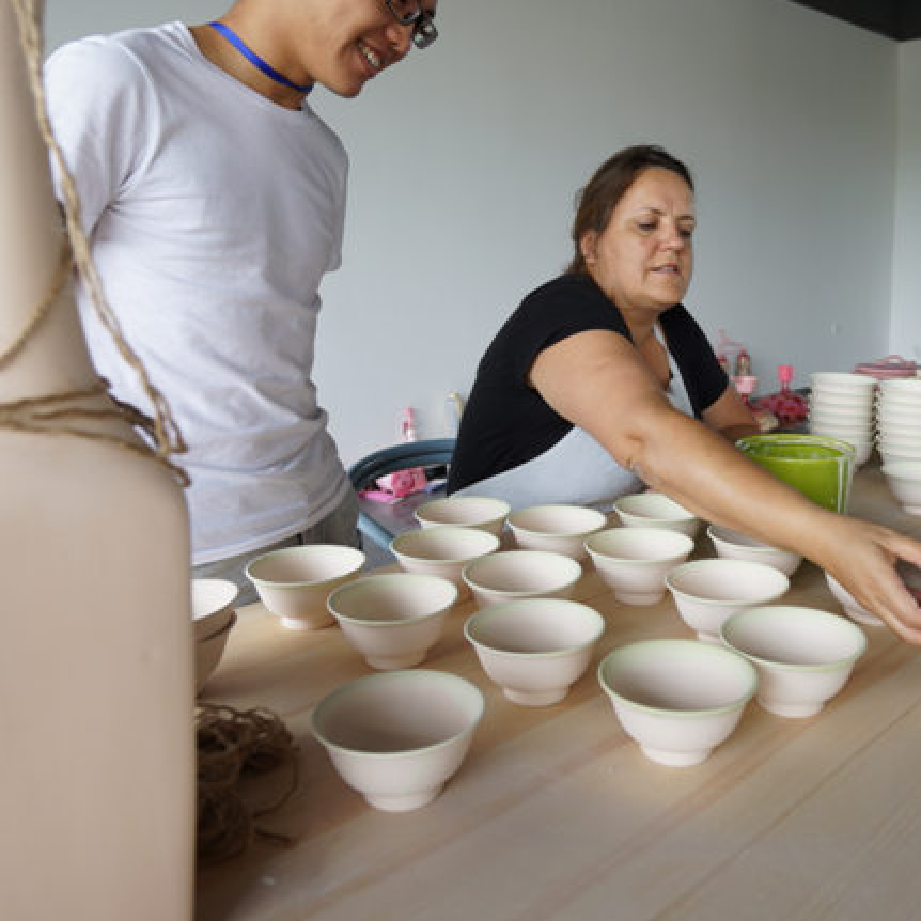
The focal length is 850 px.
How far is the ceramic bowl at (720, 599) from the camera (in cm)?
87.0
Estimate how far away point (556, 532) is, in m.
1.065
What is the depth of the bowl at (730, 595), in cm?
87.0
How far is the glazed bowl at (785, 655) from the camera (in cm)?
75.5
